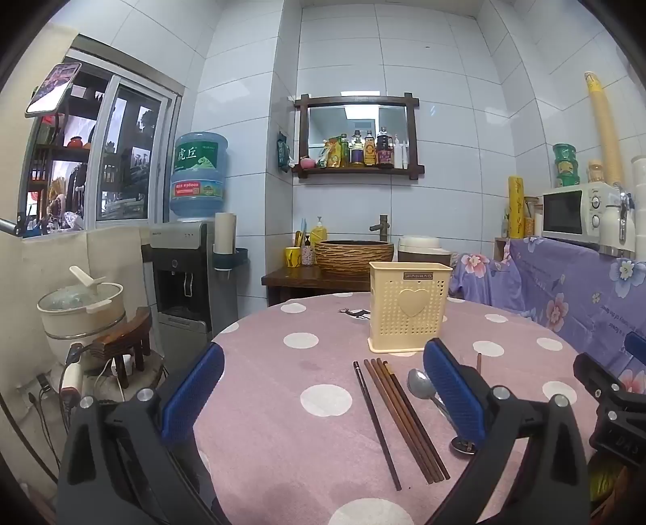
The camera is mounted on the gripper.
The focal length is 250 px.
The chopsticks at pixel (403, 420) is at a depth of 24.5 centimetres.
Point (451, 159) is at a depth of 126.0 centimetres.
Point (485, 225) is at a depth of 129.1 centimetres.
